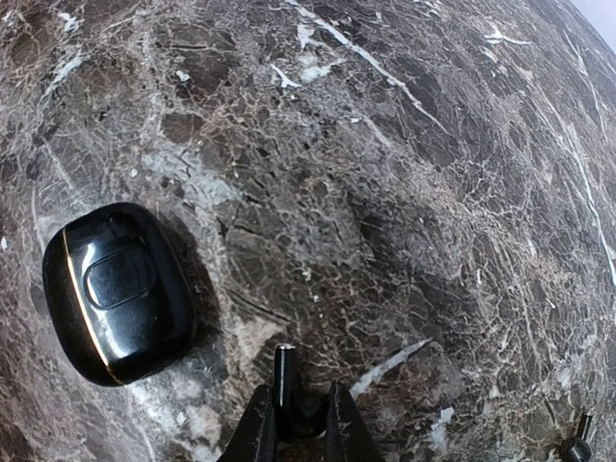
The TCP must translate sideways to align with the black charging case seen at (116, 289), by 2 inches to the left.
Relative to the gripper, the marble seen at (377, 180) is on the right.
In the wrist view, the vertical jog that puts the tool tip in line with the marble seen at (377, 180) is 2 inches up.
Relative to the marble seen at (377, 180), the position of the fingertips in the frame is lower.
